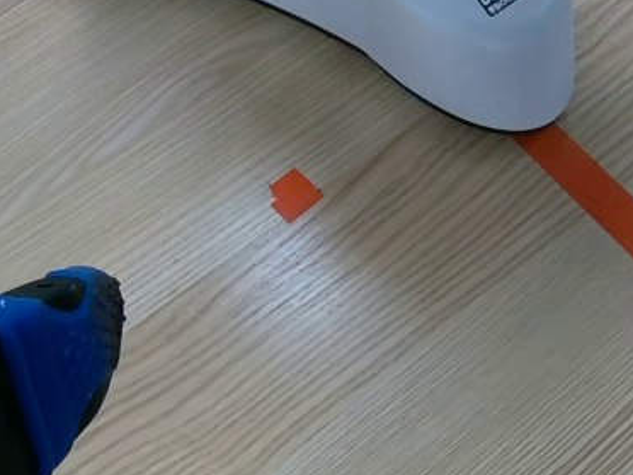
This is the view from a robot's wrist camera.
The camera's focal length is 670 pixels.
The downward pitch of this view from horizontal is 67 deg.
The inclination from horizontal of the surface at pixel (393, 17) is 76 deg.
